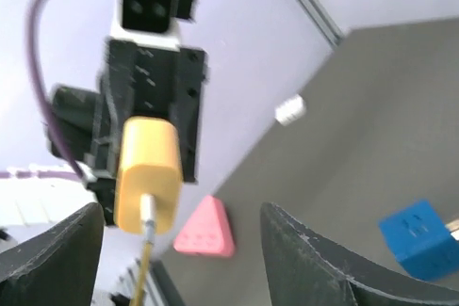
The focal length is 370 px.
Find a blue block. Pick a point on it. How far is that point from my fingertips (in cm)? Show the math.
Where the fingertips would meet: pixel (182, 209), depth ≈ 14.9 cm
Blue block: pixel (424, 248), depth ≈ 37.6 cm
Ahead = object depth − fingertip depth = 37.6 − 14.9 = 22.7 cm
Right of the fingertips ≈ 24.4 cm
Down from the fingertips ≈ 7.1 cm
Total distance = √(ahead² + right² + down²) = √(22.7² + 24.4² + 7.1²) = 34.1 cm
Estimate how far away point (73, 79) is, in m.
0.773
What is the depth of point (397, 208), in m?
0.492
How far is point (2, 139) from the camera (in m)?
0.758
